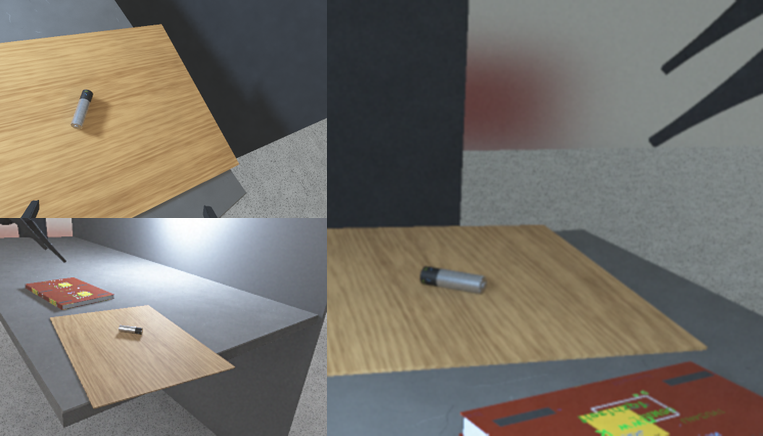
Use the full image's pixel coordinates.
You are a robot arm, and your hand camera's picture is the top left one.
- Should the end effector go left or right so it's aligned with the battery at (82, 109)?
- From what I can see, left.
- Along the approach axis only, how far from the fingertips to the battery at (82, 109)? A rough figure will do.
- I'd say 7 inches.
